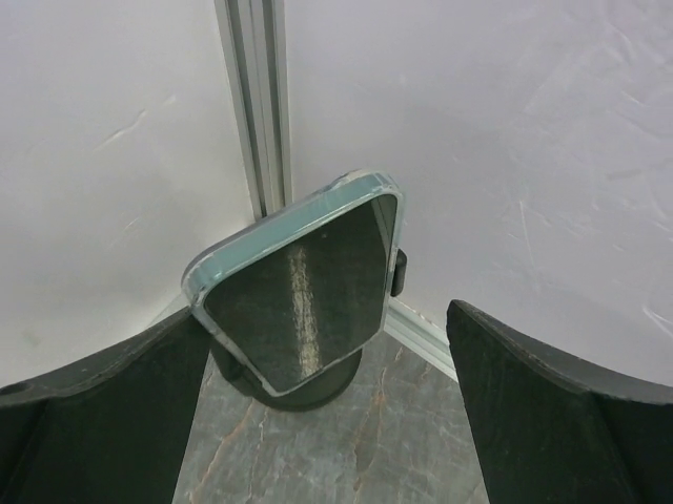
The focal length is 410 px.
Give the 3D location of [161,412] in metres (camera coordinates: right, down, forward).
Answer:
(-0.045, 0.041, 0.105)

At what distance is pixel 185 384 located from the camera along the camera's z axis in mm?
122

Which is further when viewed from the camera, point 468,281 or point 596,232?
point 468,281

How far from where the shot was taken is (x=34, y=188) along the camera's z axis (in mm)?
216

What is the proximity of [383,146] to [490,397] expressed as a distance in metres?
0.205

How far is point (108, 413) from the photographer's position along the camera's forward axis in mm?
81

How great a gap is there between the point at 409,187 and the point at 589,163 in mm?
116

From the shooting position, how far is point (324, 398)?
336 millimetres

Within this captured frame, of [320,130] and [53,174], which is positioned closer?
[53,174]

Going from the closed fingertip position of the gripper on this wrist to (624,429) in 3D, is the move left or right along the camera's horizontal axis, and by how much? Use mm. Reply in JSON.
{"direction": "right", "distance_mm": 44}

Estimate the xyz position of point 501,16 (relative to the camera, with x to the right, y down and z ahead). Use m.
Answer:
(0.073, -0.104, 0.178)

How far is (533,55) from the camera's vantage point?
182mm

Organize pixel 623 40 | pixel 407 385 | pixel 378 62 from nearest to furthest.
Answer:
1. pixel 623 40
2. pixel 378 62
3. pixel 407 385

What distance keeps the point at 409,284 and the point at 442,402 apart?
0.344 ft

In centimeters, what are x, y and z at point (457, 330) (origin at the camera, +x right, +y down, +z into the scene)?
(4.1, 2.6, 13.7)

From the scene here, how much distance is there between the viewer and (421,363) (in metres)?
0.364

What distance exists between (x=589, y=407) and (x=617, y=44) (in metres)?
0.157

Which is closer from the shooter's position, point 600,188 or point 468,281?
point 600,188

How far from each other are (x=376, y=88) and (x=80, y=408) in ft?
0.755

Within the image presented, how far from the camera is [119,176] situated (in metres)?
0.259

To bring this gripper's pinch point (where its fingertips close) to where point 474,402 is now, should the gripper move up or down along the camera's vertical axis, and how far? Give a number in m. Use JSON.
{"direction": "down", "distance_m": 0.024}

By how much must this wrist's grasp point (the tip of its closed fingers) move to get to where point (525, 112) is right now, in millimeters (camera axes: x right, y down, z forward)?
(97, -91, 55)

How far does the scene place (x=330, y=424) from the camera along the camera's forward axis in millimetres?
335

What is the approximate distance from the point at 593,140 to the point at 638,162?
2.1cm

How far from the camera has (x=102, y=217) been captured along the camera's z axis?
265mm

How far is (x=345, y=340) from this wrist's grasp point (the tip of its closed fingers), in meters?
0.063

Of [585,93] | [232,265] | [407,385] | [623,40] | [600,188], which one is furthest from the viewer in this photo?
[407,385]
